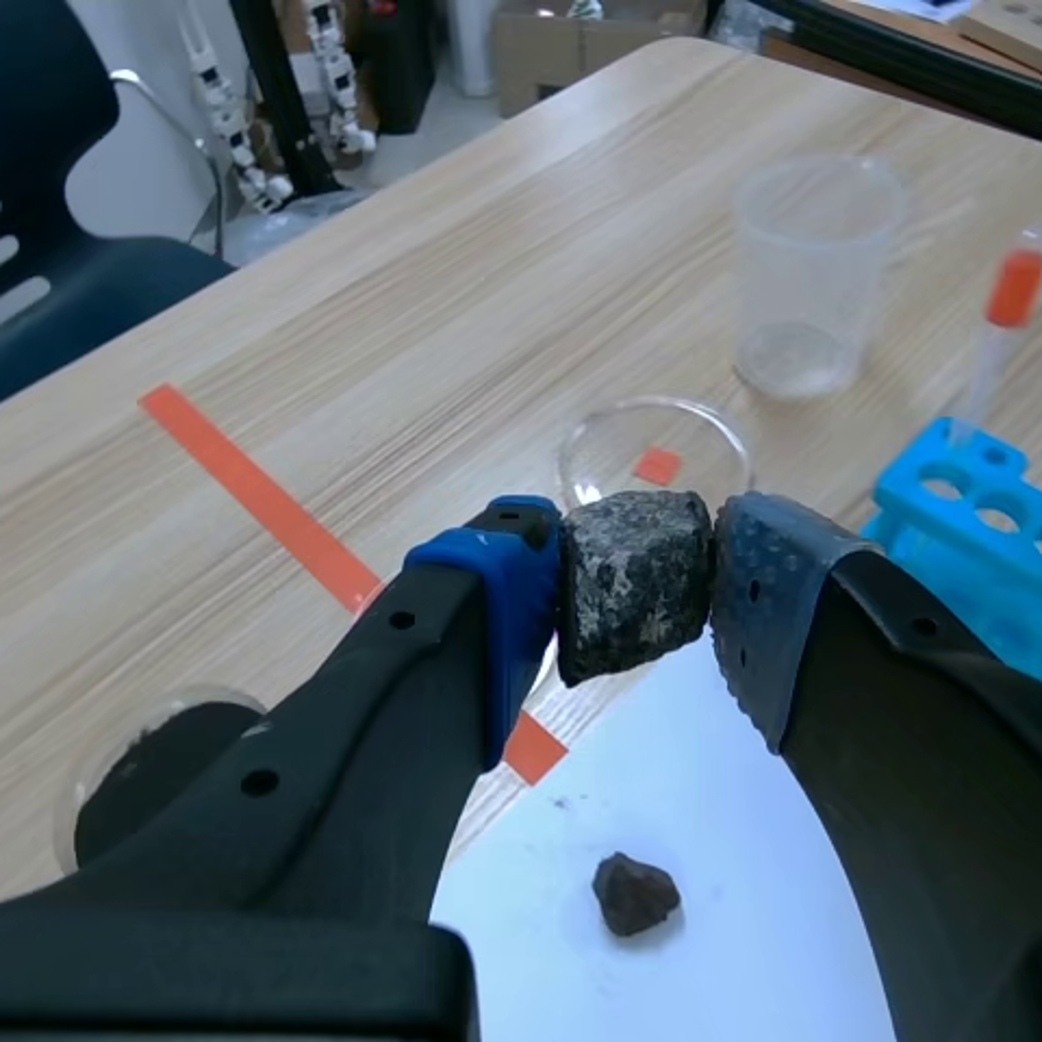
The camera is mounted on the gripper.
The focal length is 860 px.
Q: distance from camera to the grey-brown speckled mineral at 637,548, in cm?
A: 13.5
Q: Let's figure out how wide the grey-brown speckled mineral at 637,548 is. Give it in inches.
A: 1.0
